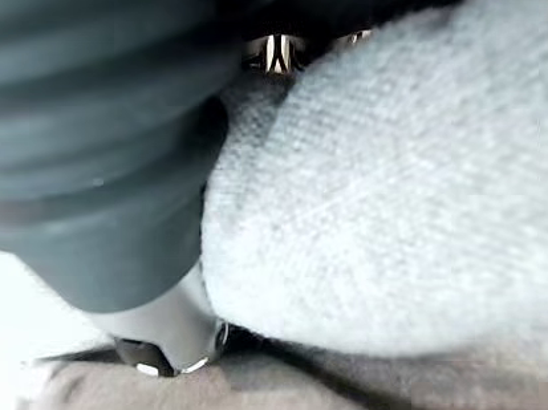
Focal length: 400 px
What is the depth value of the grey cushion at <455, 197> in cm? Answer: Roughly 5.2 centimetres
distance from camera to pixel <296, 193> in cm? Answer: Roughly 6.1 centimetres
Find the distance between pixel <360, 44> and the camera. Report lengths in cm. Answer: Roughly 6.1 centimetres
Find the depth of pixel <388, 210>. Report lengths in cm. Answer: Roughly 5.6 centimetres
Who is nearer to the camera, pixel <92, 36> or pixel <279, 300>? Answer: Pixel <92, 36>
